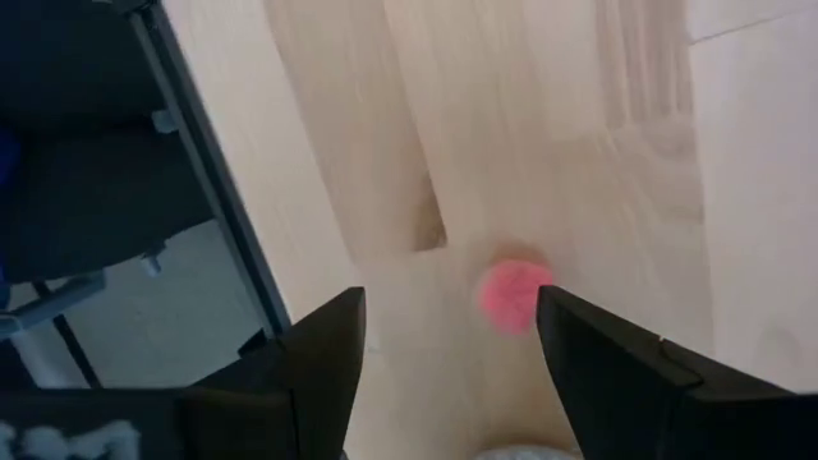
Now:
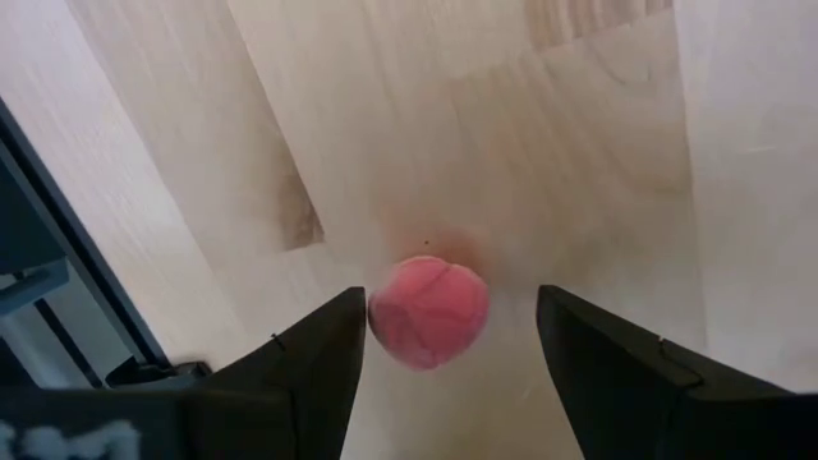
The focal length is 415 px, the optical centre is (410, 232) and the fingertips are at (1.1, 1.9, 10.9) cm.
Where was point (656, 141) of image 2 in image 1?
[682, 188]
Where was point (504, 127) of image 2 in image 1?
[583, 175]
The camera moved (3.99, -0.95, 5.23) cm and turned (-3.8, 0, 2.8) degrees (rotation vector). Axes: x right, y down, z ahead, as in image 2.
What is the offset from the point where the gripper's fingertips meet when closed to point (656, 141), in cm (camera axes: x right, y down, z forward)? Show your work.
Same point in image 1: (682, 188)
Lens distortion: small
Without the rotation = (682, 188) rotated by (3.8, 0, -2.8) degrees = (682, 146)
Shift in x = 682 - 656 = 26 px
Pixels from centre = 682 - 410 = 272 px
Depth = (focal length * move right - pixels from centre * move ahead) / shift = (415 * 3.99 - 272 * 5.23) / 26 = (1655.85 - 1422.56) / 26 = 233.29 / 26 = 9.0 cm
Right of the camera = (x - centre x) * depth / focal length = (656 - 410) * 9.0 / 415 = 5.3 cm
Down from the camera = (y - centre y) * depth / focal length = (141 - 232) * 9.0 / 415 = -2.0 cm
From the fingertips = (right, down, depth) - fingertips = (5.3, -2.0, 9.0) - (1.1, 1.9, 10.9) = (4.2, -3.9, -1.9) cm
Would the fingertips close on that exact spot? no
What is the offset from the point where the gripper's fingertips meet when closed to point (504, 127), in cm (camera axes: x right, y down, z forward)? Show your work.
Same point in image 1: (583, 175)
Lens distortion: small
Without the rotation = (583, 175) rotated by (3.8, 0, -2.8) degrees = (581, 138)
Shift in x = 581 - 504 = 77 px
Pixels from centre = 581 - 410 = 171 px
Depth = (focal length * move right - pixels from centre * move ahead) / shift = (415 * 3.99 - 171 * 5.23) / 77 = (1655.85 - 894.33) / 77 = 761.52 / 77 = 9.9 cm
Right of the camera = (x - centre x) * depth / focal length = (504 - 410) * 9.9 / 415 = 2.2 cm
Down from the camera = (y - centre y) * depth / focal length = (127 - 232) * 9.9 / 415 = -2.5 cm
From the fingertips = (right, down, depth) - fingertips = (2.2, -2.5, 9.9) - (1.1, 1.9, 10.9) = (1.1, -4.4, -1.0) cm
Would the fingertips close on that exact spot? no
